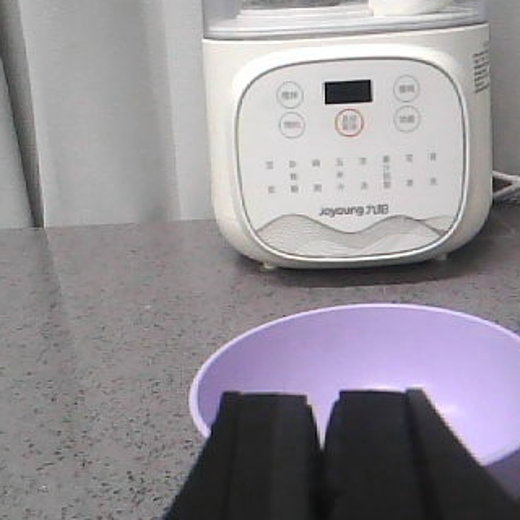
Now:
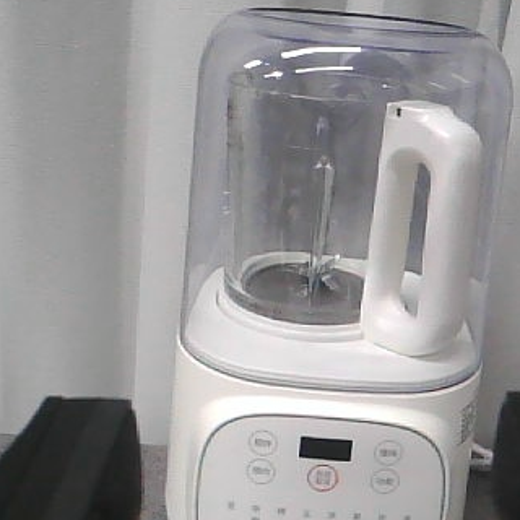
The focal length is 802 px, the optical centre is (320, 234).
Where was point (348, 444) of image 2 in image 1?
[368, 84]
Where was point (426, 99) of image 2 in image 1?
out of view
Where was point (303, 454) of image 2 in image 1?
[328, 100]
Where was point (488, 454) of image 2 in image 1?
[517, 181]
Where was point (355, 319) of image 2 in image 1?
[363, 0]
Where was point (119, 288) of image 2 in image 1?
[149, 69]
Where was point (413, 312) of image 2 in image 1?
out of view
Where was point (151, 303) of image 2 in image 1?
[180, 75]
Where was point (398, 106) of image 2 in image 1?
out of view
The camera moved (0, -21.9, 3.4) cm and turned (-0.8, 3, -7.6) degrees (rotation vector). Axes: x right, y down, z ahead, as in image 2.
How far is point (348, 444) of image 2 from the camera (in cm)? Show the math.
Same point in image 1: (368, 84)
Lens distortion: small
Corrected for the turn = (368, 84) rotated by (0.8, -3, 7.6) degrees = (346, 78)
Disparity in y = 78 - 444 = -366 px
Pixels from centre = 78 - 234 = -156 px
Depth = (focal length * move down - pixels from centre * move ahead) / disparity = (802 * (-21.9) - (-156) * 3.4) / (-366) = (-17563.8 - (-530.4)) / (-366) = -17033.4 / (-366) = 46.5 cm
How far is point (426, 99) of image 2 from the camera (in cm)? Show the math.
Same point in image 1: out of view, so can't triangulate
Depth by eye ~ 46.9 cm
